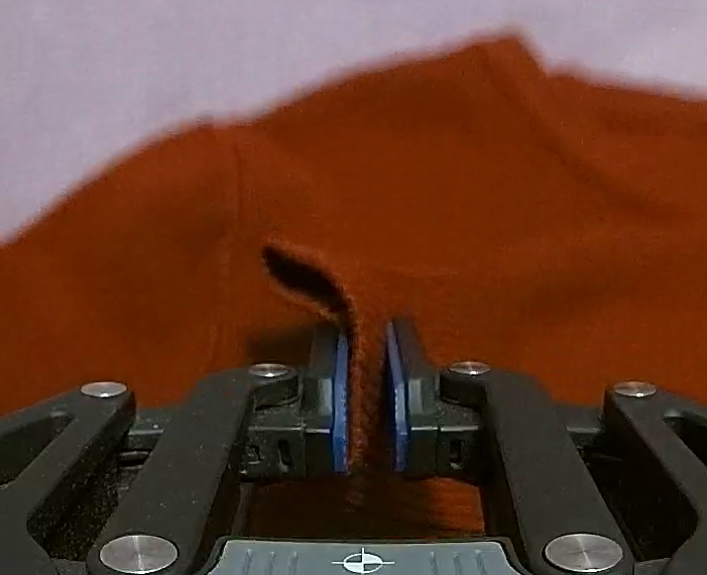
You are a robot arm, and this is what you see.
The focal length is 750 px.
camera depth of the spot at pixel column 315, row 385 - 11.7 cm.
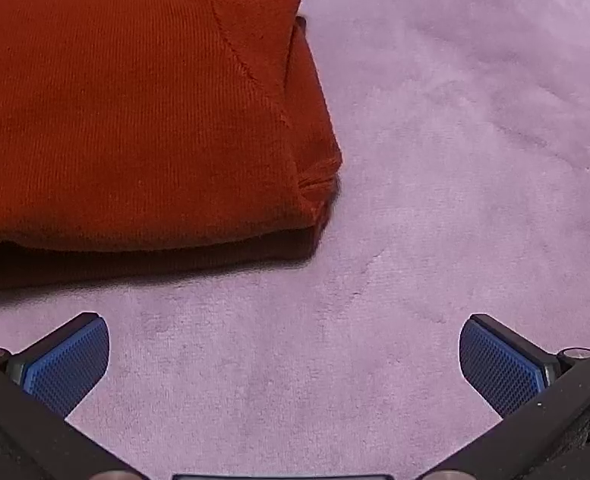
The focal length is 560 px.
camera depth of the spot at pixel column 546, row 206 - 29.1 cm.
